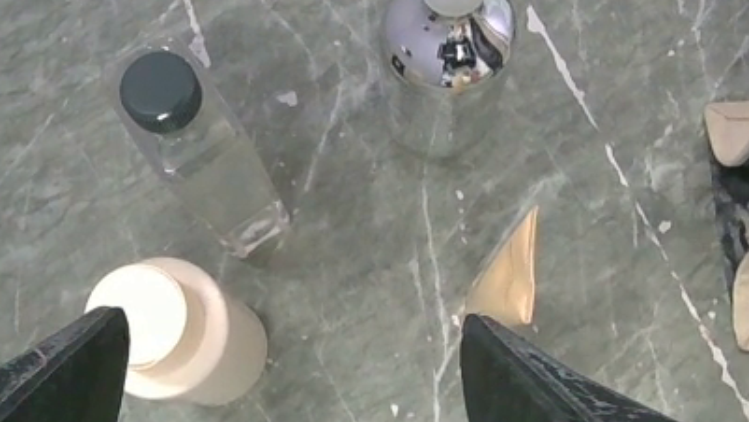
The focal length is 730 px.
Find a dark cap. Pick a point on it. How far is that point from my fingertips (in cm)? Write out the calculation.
Where the fingertips would meet: pixel (304, 326), depth ~ 14.9 cm
Dark cap: pixel (161, 88), depth ~ 32.4 cm
Forward = object depth - fingertip depth = 32.4 - 14.9 = 17.5 cm
Right of the fingertips ~ -6.2 cm
Down from the fingertips ~ -8.3 cm
Distance = sqrt(forward**2 + right**2 + down**2) = sqrt(17.5**2 + (-6.2)**2 + (-8.3)**2) = 20.3 cm
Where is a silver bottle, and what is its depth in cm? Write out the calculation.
Location: (447, 25)
Opposite edges: (381, 36), (507, 60)
Apparent size = sqrt((507 - 381)**2 + (60 - 36)**2) = 128 px
True size ~ 6.8 cm
Distance from the camera = focal length * true size / apparent size = 730 * 6.8 / 128 = 38.8 cm
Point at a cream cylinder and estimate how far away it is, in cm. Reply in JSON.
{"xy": [198, 342], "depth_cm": 34.7}
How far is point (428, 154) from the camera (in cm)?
47.9
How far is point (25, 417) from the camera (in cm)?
10.0
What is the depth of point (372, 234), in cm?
48.1
